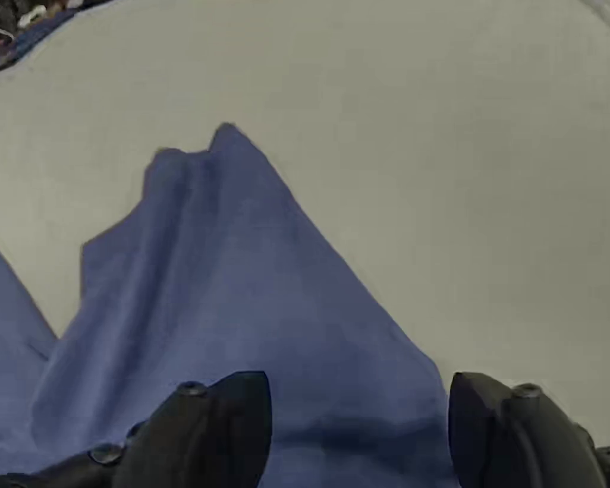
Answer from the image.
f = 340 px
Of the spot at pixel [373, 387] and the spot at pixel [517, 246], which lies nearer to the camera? The spot at pixel [373, 387] is nearer the lens.
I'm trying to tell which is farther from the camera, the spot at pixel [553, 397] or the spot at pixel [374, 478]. The spot at pixel [374, 478], by depth.
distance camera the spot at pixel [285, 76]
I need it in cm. The spot at pixel [285, 76] sits about 27.3 centimetres away.
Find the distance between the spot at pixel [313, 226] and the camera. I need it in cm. I'd say 18.2 centimetres.
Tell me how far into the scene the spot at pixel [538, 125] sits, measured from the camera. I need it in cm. 19.5 centimetres.
